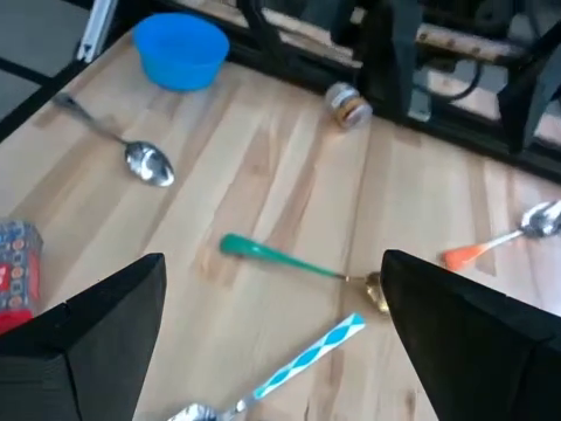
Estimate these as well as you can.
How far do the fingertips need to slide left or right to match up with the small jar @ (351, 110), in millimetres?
120 millimetres right

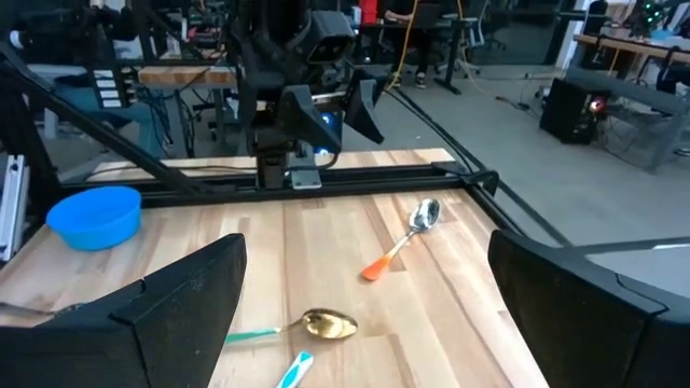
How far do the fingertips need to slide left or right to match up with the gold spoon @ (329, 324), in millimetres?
27 millimetres left

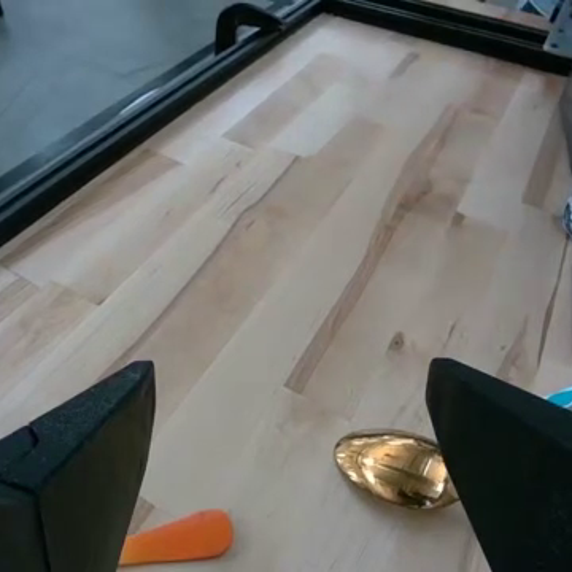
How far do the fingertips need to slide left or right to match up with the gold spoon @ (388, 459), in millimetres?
65 millimetres right

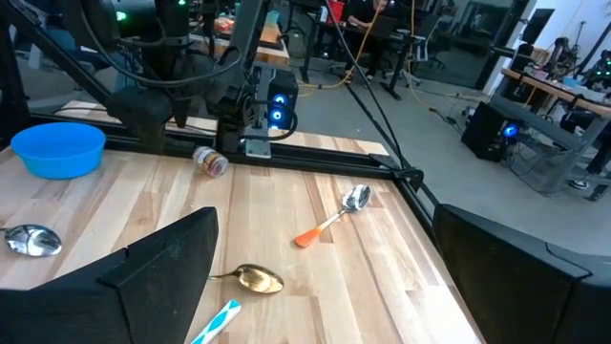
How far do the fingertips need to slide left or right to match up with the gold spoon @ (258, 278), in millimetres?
69 millimetres left

